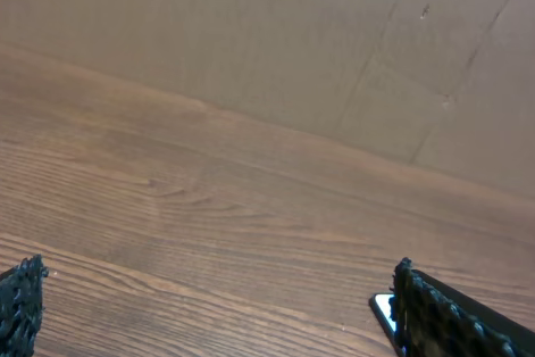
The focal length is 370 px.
gripper aim correction toward the phone (millimeters; positive means right and up): (145, -193)
